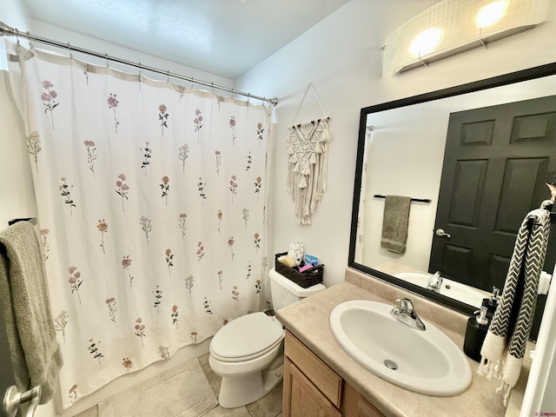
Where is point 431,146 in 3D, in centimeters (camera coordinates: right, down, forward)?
(71, -29, 101)

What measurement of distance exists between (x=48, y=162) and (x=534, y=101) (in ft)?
6.76

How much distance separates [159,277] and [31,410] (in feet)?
3.12

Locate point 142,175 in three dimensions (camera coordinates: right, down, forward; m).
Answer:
(-0.84, -0.21, 1.36)

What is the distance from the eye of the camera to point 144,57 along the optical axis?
174 cm

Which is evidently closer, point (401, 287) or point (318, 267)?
point (401, 287)

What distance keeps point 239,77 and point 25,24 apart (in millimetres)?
1400

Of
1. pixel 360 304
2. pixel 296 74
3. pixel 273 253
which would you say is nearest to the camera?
pixel 360 304

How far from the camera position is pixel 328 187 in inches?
56.2

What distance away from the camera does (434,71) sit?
95cm

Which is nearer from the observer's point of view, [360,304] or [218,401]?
[360,304]

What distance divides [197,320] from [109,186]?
1.13 m

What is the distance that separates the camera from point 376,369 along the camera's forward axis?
70cm

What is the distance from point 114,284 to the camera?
1.36 metres

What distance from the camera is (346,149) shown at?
1316mm

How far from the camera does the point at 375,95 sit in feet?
3.81

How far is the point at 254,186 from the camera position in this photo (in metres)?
1.80

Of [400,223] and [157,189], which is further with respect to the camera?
[157,189]

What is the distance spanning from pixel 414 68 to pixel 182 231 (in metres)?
1.62

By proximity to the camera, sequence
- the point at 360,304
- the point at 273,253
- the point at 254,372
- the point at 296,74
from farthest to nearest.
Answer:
the point at 273,253 > the point at 296,74 > the point at 254,372 > the point at 360,304

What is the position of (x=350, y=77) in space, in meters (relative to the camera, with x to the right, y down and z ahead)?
(0.41, -0.74, 1.25)

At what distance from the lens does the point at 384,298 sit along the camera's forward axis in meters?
1.14

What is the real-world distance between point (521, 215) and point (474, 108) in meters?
0.44
